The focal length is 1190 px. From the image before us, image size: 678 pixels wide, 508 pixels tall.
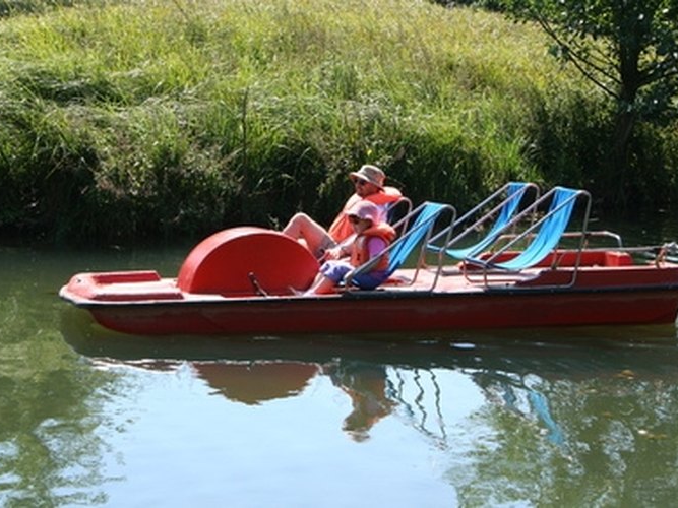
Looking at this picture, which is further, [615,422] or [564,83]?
[564,83]

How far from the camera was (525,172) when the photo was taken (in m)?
17.6

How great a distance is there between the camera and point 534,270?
36.3 feet

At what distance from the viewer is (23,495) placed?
265 inches

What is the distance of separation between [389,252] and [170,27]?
10614 millimetres

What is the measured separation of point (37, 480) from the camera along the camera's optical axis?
696 cm

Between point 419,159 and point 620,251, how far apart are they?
5.56 meters

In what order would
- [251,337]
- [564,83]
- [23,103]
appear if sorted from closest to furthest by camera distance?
[251,337] → [23,103] → [564,83]

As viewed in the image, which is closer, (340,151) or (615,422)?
(615,422)

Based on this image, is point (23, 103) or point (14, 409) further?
point (23, 103)

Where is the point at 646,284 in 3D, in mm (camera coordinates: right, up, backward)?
(2777, -280, -10735)

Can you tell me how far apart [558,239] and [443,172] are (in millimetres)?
6107

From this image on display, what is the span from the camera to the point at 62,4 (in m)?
21.8

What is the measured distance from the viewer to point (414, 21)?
24.7 metres

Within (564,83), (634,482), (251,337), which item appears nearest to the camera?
(634,482)

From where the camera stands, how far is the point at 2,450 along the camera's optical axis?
7408 millimetres

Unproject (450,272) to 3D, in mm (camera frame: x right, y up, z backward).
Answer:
(1062, -179, -11300)

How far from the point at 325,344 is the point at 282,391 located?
1.30 metres

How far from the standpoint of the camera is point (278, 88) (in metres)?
17.0

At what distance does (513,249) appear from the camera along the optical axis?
46.7 feet

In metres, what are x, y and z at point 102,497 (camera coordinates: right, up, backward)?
(-1.34, -1.38, -6.75)

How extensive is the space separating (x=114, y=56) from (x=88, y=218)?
13.9ft

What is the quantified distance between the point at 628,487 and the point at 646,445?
0.76 m
